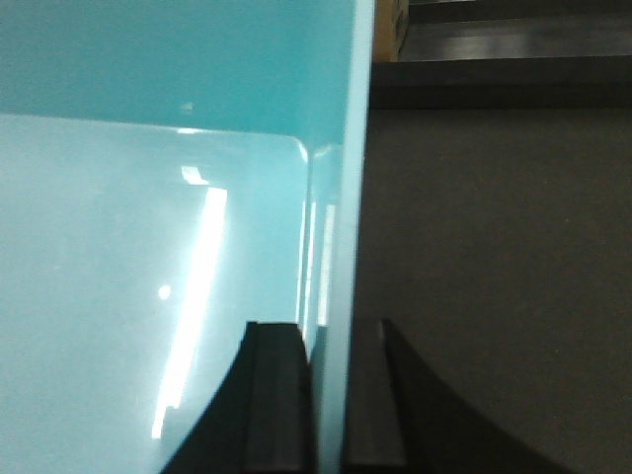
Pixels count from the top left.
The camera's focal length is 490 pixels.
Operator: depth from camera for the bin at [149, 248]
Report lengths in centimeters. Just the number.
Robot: 21.1
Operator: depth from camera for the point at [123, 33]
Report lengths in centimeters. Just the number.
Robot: 18.9
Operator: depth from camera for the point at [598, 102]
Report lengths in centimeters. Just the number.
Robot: 68.4
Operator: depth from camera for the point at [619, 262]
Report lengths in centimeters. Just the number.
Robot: 53.4
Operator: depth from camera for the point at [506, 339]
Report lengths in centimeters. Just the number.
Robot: 48.9
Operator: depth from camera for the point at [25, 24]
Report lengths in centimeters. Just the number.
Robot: 18.9
